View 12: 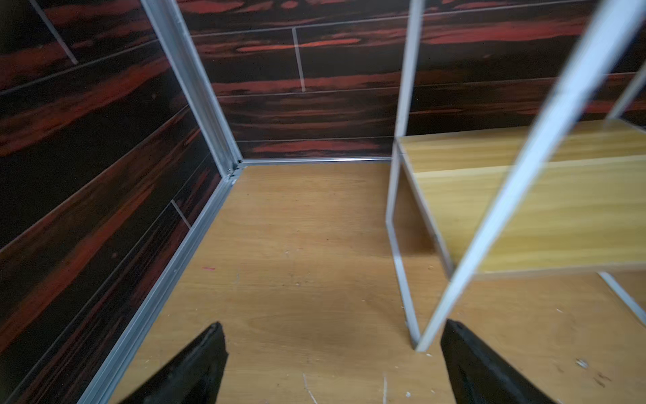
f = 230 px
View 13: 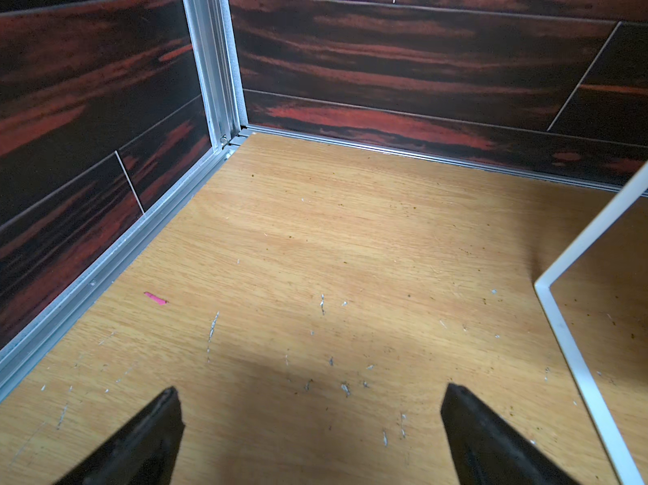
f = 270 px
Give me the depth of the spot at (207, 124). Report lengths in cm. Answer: 39.1
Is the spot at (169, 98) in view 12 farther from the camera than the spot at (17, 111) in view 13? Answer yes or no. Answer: yes
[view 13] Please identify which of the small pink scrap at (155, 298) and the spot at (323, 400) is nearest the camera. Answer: spot at (323, 400)
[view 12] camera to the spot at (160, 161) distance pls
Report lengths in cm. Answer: 42.5
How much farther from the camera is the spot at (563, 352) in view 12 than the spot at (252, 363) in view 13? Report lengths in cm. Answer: 7.7
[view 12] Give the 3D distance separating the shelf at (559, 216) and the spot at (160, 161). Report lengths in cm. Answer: 57.3
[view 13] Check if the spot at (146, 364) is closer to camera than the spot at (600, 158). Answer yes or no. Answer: yes
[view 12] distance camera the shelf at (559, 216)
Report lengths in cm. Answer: 19.5
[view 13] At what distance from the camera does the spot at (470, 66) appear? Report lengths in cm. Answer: 33.6
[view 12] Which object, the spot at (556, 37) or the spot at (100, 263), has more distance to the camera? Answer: spot at (556, 37)
